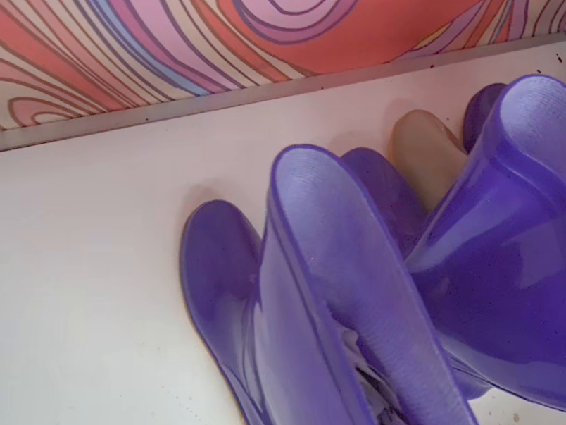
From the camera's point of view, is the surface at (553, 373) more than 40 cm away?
no
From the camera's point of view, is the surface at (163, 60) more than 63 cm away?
no
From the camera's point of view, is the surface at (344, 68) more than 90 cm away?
no
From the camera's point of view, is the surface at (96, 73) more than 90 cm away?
no
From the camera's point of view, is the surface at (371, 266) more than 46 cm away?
no
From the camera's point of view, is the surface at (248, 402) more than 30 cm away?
yes
